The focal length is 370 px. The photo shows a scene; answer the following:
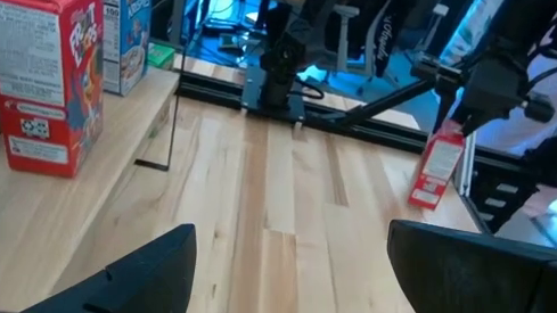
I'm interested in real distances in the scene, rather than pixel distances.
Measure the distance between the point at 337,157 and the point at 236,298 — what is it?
368 mm

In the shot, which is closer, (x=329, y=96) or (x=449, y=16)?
(x=329, y=96)

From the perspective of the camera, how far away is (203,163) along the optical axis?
0.560m

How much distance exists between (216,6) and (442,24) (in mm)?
2151

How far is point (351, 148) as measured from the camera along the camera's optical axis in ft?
2.385

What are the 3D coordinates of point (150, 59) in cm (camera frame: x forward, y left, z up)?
(50.2, 17.5, 13.3)

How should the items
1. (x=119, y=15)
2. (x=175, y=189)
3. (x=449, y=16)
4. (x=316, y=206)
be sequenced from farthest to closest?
(x=449, y=16) > (x=316, y=206) > (x=175, y=189) > (x=119, y=15)

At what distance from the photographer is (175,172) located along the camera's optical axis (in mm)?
525

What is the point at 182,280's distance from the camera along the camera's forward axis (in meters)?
0.089

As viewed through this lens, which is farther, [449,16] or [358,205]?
[449,16]

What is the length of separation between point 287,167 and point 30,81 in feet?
1.436

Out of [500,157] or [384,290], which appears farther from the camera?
[500,157]

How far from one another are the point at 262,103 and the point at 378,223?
317 millimetres

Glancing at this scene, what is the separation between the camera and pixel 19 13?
189 millimetres

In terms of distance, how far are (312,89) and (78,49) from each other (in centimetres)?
63.2

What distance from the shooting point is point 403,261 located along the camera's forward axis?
0.098 m

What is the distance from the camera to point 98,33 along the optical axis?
0.252m

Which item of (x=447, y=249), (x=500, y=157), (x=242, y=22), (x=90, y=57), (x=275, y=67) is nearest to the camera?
(x=447, y=249)

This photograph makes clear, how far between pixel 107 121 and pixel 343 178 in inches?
16.17

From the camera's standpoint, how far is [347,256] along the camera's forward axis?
484 millimetres

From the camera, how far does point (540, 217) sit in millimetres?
2654

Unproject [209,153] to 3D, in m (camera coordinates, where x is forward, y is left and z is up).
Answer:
(0.584, 0.111, 0.005)

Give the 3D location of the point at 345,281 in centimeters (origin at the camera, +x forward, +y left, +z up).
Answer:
(44.8, -8.2, -15.4)
